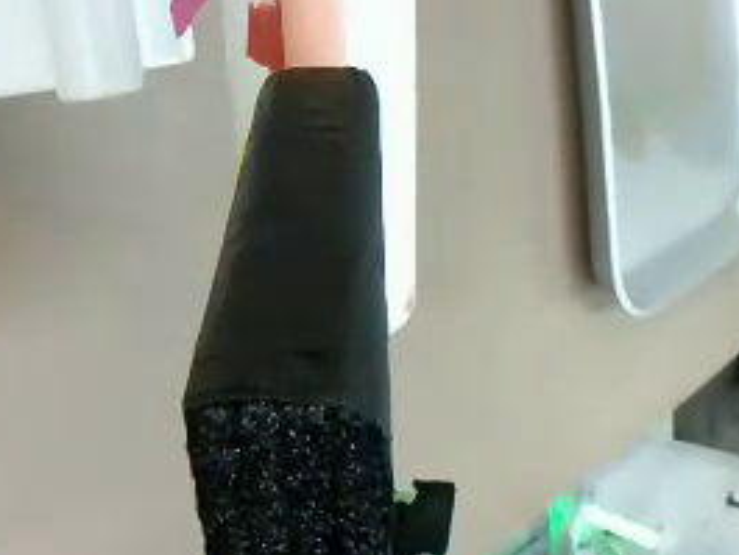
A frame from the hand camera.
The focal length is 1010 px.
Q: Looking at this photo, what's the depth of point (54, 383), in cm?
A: Approximately 37.7 cm.
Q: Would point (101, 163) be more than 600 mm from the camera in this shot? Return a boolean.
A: False
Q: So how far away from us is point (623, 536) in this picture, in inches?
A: Approximately 36.4 in.
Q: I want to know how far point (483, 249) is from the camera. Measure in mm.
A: Approximately 564 mm.
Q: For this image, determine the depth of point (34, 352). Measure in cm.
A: Approximately 36.8 cm.
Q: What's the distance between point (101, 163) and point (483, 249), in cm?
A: Approximately 25.1 cm.
